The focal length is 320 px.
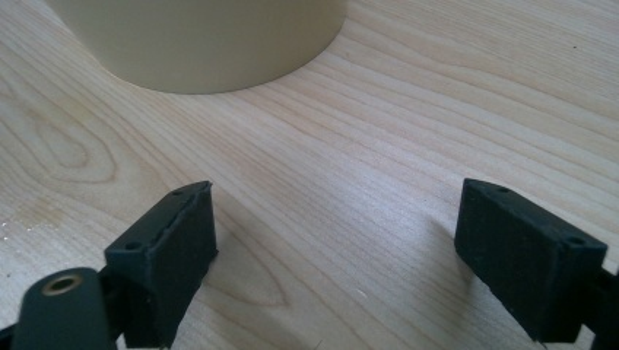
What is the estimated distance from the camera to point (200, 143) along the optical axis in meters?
0.12

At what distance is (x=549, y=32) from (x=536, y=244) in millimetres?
144

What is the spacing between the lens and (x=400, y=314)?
0.301ft

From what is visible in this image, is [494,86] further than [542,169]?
Yes

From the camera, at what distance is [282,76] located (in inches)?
5.45

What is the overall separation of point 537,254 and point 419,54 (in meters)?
0.11

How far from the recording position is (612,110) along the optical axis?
13.0 centimetres

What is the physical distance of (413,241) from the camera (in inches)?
4.04

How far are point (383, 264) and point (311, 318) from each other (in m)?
0.03

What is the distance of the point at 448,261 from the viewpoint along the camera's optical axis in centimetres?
9.9

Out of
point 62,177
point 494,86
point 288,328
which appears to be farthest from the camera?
point 494,86

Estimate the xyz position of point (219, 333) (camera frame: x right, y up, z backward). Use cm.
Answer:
(-2.5, -4.5, -8.9)

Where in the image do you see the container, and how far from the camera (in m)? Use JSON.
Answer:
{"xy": [205, 44], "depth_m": 0.110}

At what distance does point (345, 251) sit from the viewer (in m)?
0.10

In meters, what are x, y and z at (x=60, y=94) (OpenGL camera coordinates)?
(-0.106, 0.034, -0.134)

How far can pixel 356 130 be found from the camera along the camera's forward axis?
12.4 centimetres

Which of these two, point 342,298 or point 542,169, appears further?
point 542,169

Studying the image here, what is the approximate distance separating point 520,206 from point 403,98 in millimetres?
74
